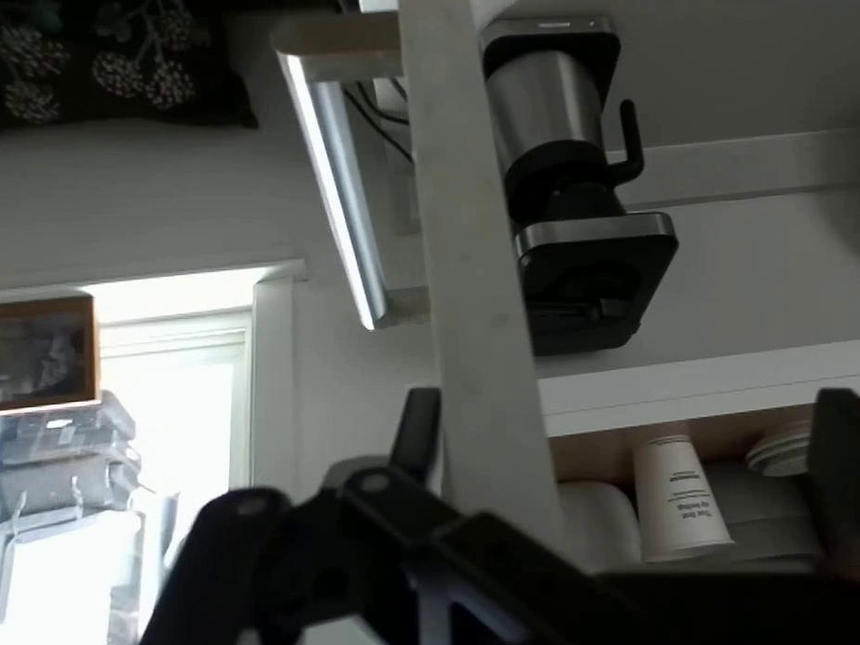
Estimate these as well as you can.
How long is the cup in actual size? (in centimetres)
10.0
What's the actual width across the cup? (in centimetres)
6.3
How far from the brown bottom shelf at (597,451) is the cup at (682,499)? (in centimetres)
8.1
